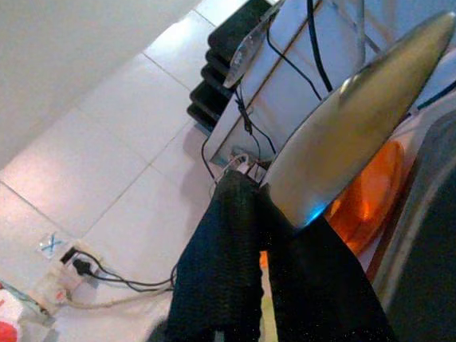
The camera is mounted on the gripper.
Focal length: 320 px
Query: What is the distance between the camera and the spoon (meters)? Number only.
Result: 0.065
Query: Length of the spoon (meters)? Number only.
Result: 0.055
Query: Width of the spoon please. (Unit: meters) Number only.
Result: 0.015
